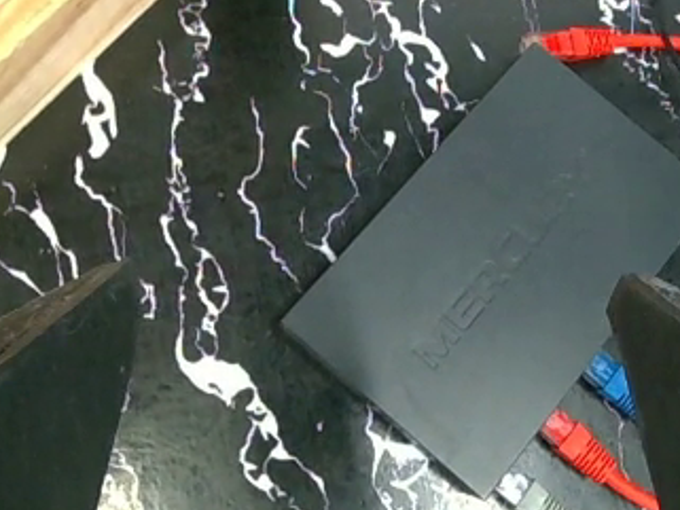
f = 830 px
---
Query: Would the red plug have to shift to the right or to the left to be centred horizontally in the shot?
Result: Left.
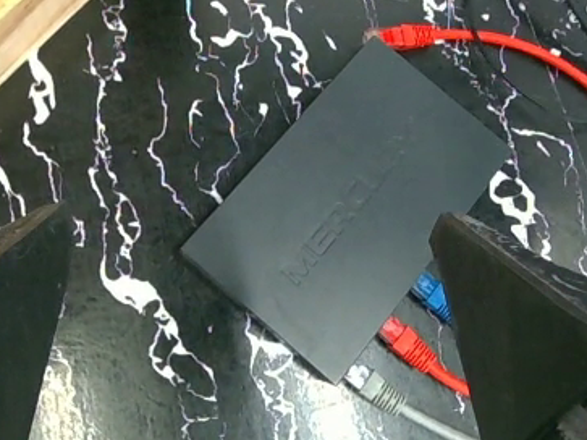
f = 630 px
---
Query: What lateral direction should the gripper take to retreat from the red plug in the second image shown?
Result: Left.
